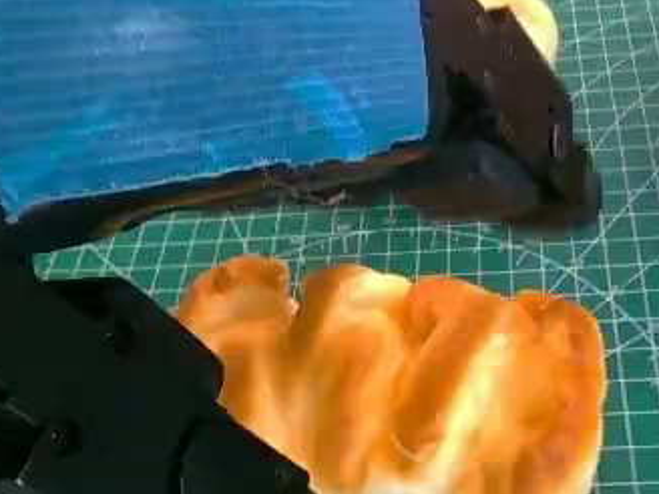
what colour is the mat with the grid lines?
it's green with pale lines.
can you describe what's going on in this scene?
a golden-brown, lumpy loaf of bread sits on a gridded green mat. black gripper parts and a ridged blue panel fill much of the left and top of the view. part of a pale yellow, rounded thing peeks out near the top right.
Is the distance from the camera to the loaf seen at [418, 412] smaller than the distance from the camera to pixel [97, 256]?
Yes
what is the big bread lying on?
the gridded cutting mat
